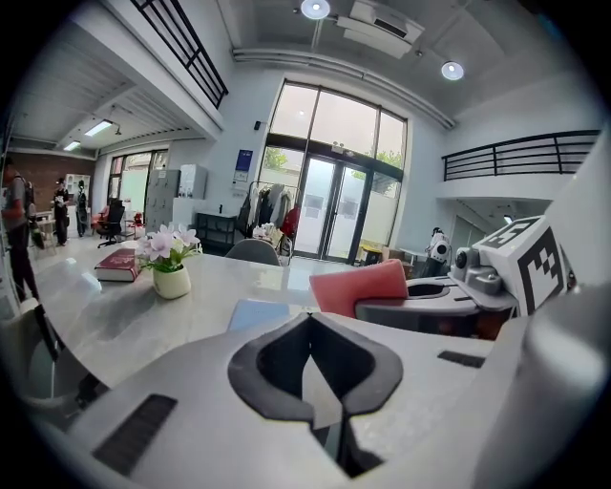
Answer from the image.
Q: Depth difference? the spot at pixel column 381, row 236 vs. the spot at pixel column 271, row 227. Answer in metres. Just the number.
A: 0.70
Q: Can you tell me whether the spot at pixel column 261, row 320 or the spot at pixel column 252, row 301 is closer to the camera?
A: spot at pixel column 261, row 320
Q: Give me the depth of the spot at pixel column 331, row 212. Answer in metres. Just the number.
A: 3.35
